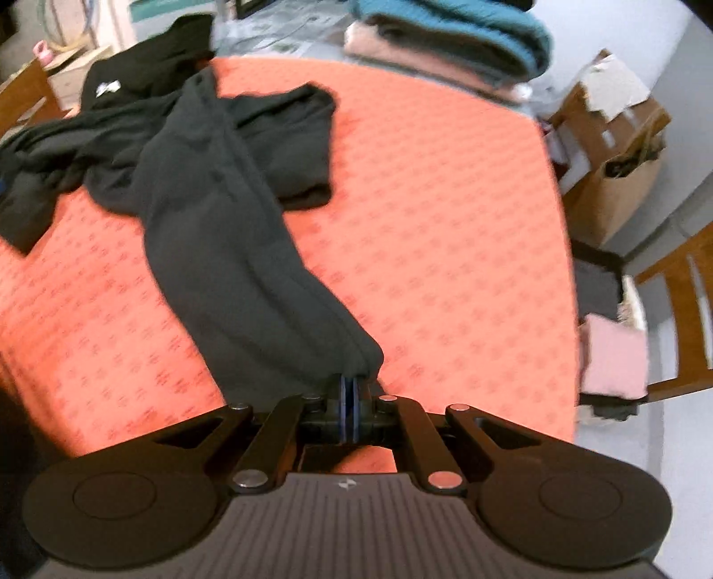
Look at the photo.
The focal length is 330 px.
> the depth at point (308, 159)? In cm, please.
Around 29.9 cm.
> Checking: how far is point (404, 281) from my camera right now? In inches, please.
Around 10.6 in.
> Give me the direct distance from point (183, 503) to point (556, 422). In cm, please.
Around 28.1 cm.
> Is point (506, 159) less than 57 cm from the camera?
Yes.
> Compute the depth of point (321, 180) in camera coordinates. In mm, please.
Around 291 mm.
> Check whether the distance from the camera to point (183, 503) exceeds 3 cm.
Yes.
